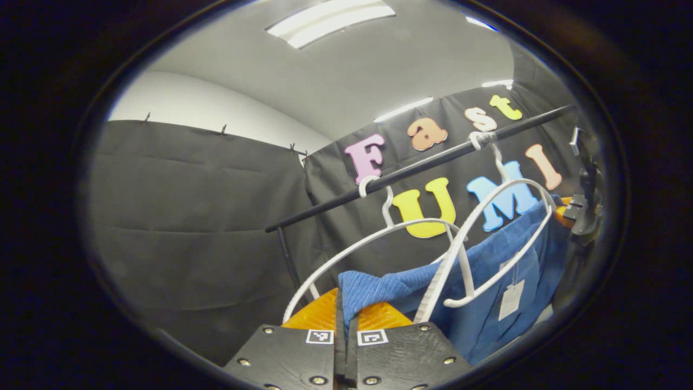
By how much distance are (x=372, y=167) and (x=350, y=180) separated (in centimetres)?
17.4

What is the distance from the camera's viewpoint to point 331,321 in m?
0.074

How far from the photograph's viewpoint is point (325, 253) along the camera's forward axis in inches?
39.97

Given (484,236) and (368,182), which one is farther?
(484,236)

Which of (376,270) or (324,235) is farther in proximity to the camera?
(324,235)

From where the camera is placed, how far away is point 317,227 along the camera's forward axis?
108.8 cm

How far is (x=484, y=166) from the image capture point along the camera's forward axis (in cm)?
70.2

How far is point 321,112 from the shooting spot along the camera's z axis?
7.579 feet

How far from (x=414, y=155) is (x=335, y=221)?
66.2 cm

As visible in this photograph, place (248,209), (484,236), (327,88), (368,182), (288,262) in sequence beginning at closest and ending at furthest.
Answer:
1. (368,182)
2. (288,262)
3. (484,236)
4. (248,209)
5. (327,88)

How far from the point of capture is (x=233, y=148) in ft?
3.034

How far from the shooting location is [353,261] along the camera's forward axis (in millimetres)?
912

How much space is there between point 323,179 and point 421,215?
0.737 metres

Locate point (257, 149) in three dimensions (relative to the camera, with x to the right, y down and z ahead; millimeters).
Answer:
(-653, -392, 1106)

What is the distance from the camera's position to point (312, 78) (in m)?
1.622

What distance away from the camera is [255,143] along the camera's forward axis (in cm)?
112.1

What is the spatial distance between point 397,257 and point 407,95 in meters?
2.473

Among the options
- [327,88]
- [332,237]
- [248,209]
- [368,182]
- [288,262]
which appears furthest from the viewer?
[327,88]

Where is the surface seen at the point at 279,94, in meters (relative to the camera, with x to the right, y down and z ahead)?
(-0.882, -1.511, 1.766)

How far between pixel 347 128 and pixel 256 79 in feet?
5.878

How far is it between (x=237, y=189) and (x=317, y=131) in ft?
7.326

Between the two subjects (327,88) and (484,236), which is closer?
(484,236)

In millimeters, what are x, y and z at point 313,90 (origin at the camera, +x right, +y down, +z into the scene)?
(-436, -1574, 1833)
